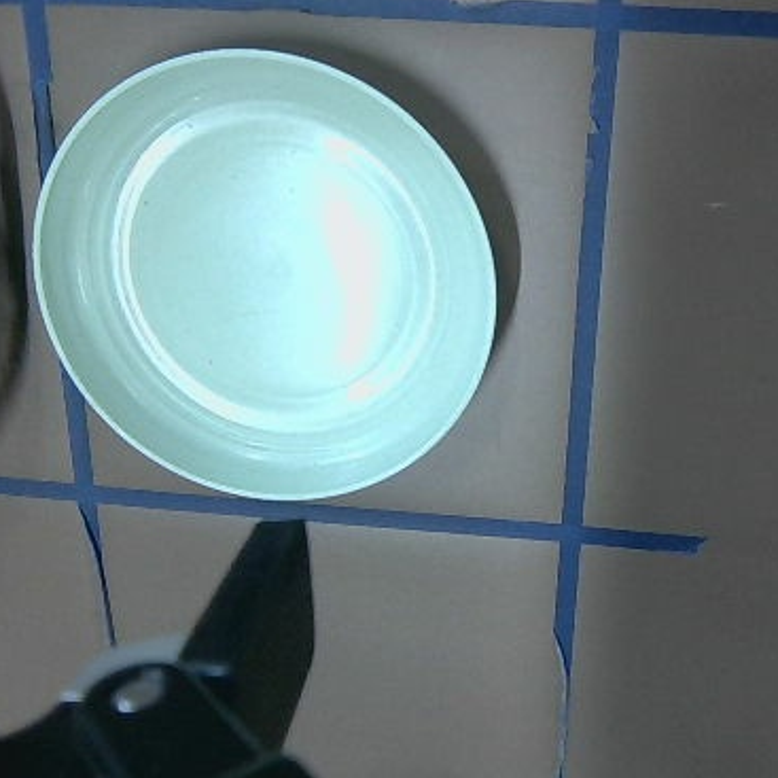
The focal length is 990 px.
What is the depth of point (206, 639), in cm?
11.1
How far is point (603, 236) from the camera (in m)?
0.422
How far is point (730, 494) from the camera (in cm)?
45.8
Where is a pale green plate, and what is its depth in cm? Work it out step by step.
Position in the image: (266, 274)
Endpoints: (32, 275), (494, 275)
Span in the image = 494 − 32 = 462 px
Real span ≈ 19.8 cm
Distance from the camera = focal length × real span ÷ span in the image = 990 × 19.8 ÷ 462 = 42.4 cm
